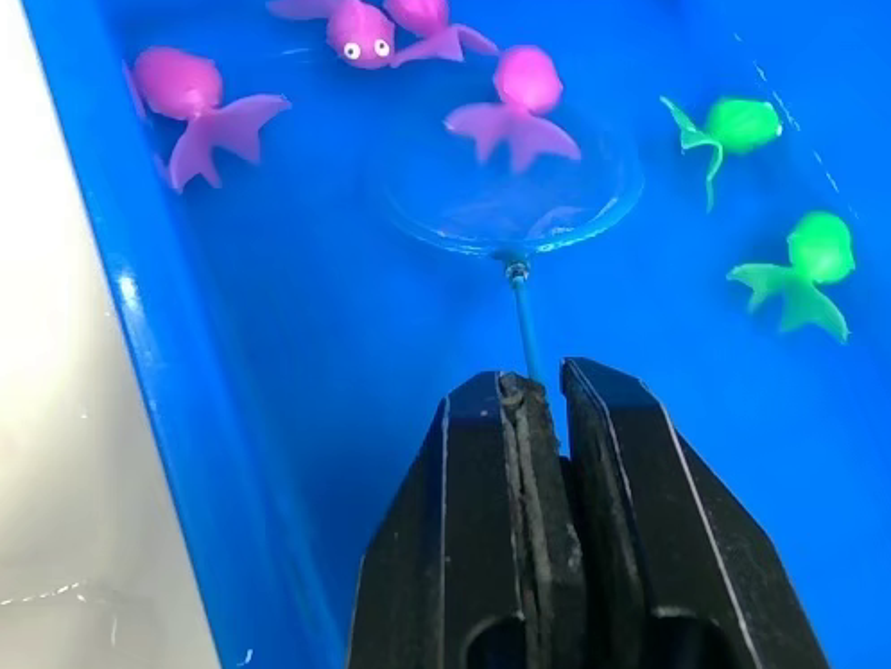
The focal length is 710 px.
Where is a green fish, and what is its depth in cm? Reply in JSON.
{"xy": [820, 241], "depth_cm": 19.0}
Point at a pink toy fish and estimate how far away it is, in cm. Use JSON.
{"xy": [527, 85], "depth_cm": 18.7}
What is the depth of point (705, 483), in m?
0.067
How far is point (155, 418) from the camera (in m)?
0.098
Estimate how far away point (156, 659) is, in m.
0.143
